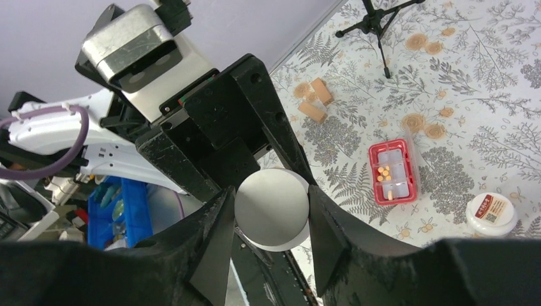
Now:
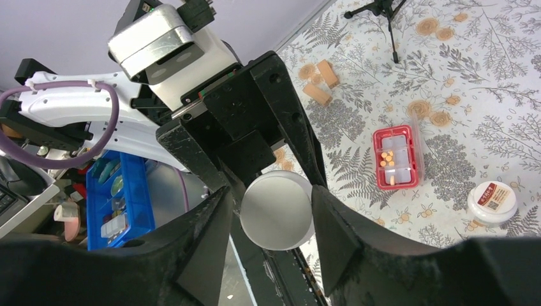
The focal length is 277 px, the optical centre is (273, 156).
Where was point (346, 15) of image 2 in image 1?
[337, 34]
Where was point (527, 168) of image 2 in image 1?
[526, 178]
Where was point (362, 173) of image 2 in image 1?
[359, 188]
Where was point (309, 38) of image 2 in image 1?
[303, 58]
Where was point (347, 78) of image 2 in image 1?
[341, 95]
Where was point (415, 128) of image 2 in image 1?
[409, 141]
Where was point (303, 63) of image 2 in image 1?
[297, 82]
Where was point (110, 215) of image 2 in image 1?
[111, 239]
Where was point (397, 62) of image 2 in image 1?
[389, 77]
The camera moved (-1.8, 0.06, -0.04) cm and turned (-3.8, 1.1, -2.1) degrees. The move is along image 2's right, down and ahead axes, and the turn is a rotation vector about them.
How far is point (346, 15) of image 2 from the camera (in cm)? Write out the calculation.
Match in image 1: (337, 34)
Lens distortion: small
With the camera's turn undone = (337, 34) rotated by (3.8, -1.1, 2.1) degrees = (338, 14)
Disparity in x = 338 - 346 = -8 px, too small to triangulate
Estimated depth ≈ 65.3 cm
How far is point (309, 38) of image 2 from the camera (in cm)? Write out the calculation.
Match in image 1: (303, 58)
Lens distortion: small
With the camera's turn undone = (303, 58) rotated by (3.8, -1.1, 2.1) degrees = (302, 38)
Disparity in x = 302 - 309 = -7 px, too small to triangulate
Estimated depth ≈ 70.6 cm
